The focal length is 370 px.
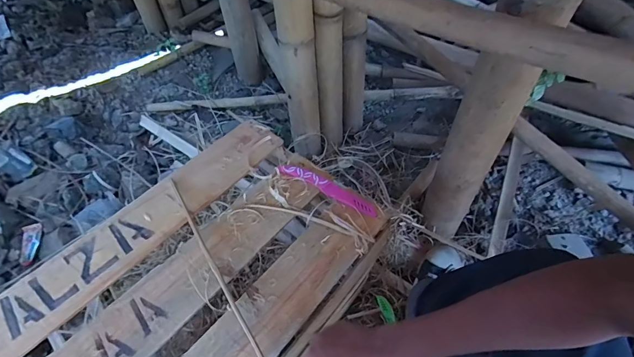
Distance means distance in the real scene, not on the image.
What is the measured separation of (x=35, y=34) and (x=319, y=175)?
1.535 m

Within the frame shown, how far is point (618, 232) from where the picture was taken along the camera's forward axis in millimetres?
991

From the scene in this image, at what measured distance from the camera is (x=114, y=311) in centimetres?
50.1

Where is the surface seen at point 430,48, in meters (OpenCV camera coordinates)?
(0.268, -0.306, 0.868)

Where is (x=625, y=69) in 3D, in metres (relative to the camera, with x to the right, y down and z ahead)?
(0.295, -0.104, 0.345)

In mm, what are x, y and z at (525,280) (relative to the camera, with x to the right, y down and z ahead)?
(214, 104, 368)

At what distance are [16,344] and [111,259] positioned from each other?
142mm

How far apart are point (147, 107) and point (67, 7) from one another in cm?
69.9

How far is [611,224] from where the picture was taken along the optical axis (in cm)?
99.9

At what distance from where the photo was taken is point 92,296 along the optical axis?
1.714 feet

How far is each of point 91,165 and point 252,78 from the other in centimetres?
60.9

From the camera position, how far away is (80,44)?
149.8cm

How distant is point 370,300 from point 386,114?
0.694m

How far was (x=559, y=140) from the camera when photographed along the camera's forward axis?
49.09 inches

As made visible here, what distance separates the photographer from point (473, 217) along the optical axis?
1009 millimetres

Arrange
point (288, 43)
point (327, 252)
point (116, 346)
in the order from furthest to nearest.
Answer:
1. point (288, 43)
2. point (327, 252)
3. point (116, 346)

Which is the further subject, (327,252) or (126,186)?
(126,186)

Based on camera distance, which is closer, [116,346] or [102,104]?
[116,346]

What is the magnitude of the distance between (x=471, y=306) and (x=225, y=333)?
1.037ft

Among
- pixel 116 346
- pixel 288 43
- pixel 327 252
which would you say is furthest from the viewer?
pixel 288 43

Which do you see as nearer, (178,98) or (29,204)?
(29,204)

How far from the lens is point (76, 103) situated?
1.316 meters

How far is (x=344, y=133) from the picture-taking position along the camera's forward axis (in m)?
1.198
